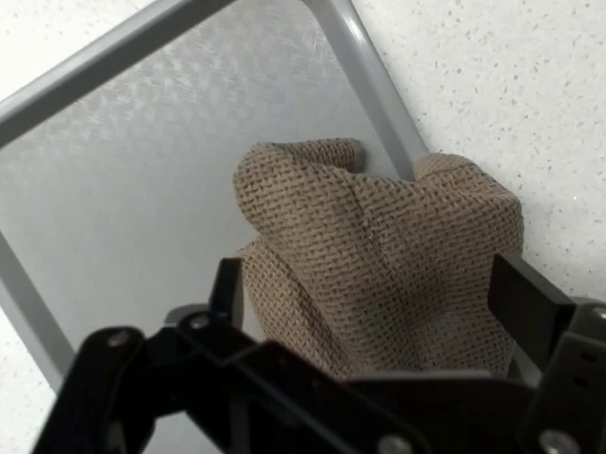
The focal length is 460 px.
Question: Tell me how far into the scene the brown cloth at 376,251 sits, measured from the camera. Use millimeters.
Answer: 229 millimeters.

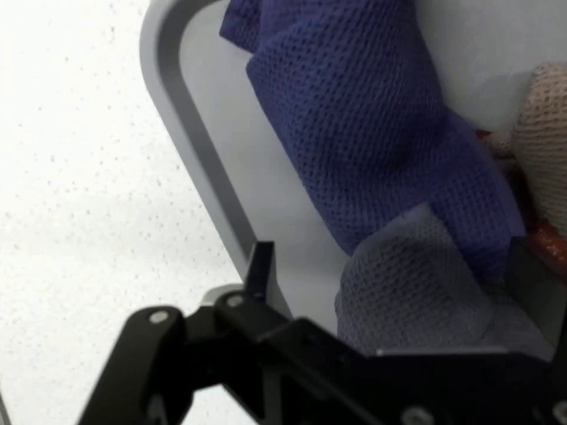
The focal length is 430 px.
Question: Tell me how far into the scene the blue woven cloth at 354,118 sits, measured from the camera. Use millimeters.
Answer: 210 millimeters.

